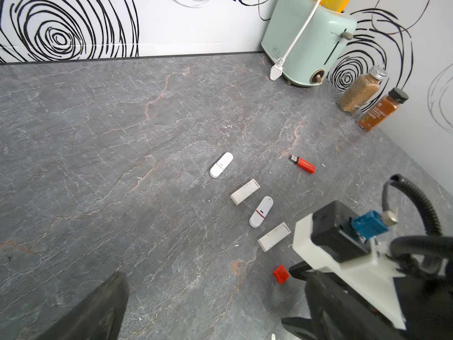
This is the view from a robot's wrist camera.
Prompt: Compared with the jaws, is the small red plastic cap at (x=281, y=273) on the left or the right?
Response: right

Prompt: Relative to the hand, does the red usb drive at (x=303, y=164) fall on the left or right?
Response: right

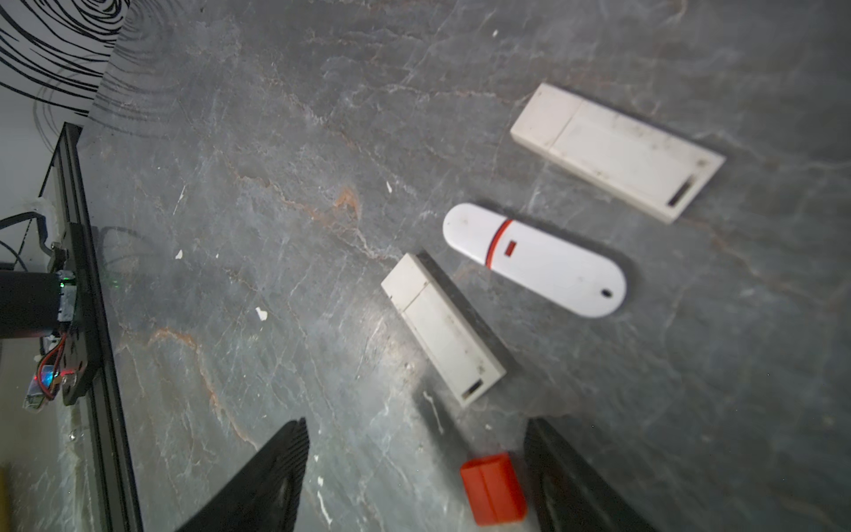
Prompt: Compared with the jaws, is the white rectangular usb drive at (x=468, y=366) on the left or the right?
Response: right

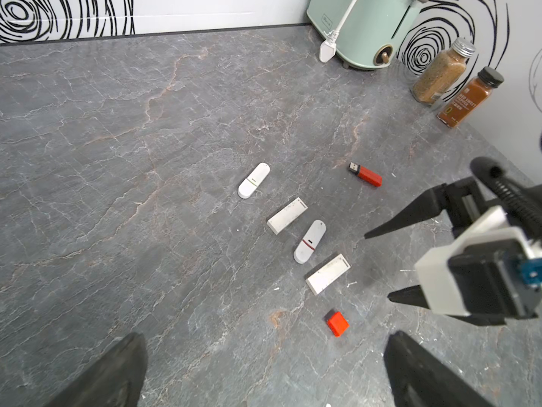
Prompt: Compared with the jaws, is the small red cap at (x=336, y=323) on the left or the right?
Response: right

